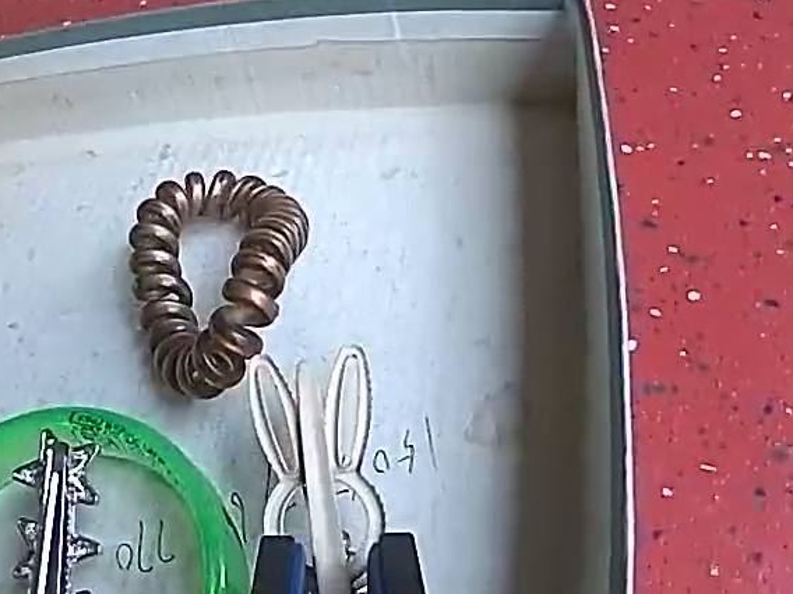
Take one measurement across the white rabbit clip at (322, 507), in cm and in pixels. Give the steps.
True size ≈ 1.9 cm
Edges: (262, 514), (380, 502)
Apparent size = √((380 - 262)² + (514 - 502)²) = 119 px
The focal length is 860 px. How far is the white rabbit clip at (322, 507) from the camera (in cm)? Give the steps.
Depth = focal length × true size / apparent size = 860 × 1.9 / 119 = 13.7 cm
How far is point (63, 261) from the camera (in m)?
0.20
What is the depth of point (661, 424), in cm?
15.2
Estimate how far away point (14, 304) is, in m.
0.20
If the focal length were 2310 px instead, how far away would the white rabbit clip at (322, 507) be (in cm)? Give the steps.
Depth = focal length × true size / apparent size = 2310 × 1.9 / 119 = 36.9 cm
